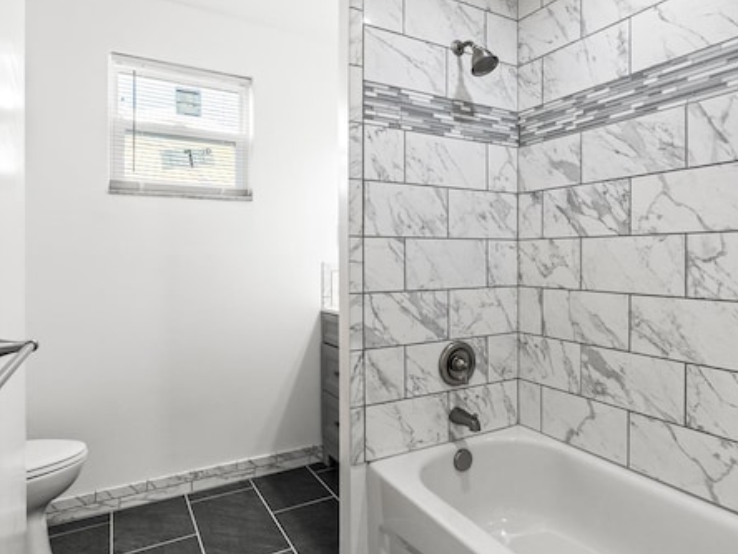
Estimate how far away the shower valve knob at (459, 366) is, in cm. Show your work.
Endpoints: (458, 340), (458, 386)
Actual size ≈ 19.3 cm
Apparent size = 386 − 340 = 46 px
Focal length ≈ 480 px
Depth = focal length × actual size / apparent size = 480 × 19.3 / 46 = 201.4 cm
